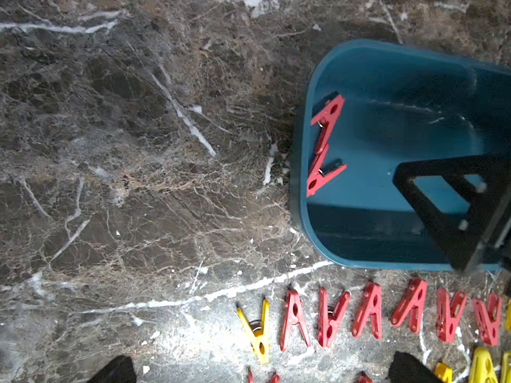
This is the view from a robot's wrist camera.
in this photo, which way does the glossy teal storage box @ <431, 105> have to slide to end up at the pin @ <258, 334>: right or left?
left
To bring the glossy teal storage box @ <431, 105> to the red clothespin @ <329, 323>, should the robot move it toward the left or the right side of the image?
left
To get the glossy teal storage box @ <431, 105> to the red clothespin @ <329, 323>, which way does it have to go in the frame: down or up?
down
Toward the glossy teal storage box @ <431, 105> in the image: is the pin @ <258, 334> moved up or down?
up
